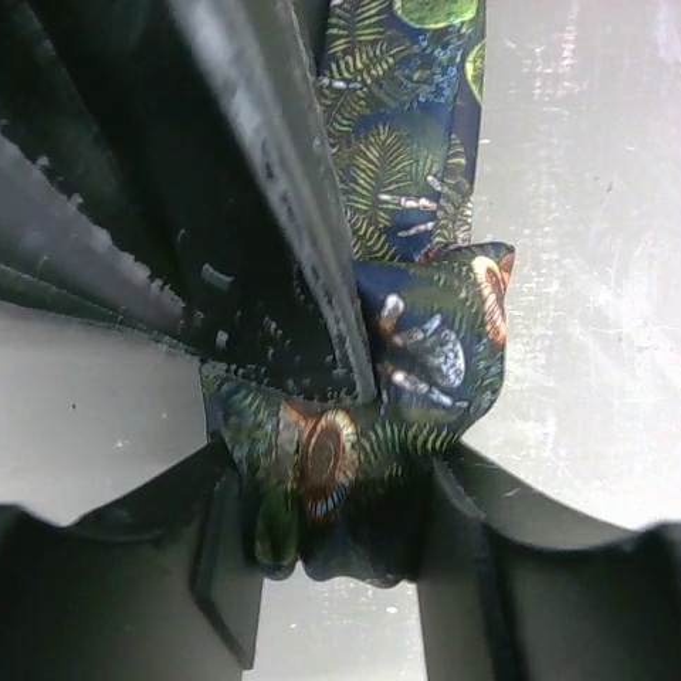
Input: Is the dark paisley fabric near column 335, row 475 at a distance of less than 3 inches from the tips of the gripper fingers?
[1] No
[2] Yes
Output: [2] Yes
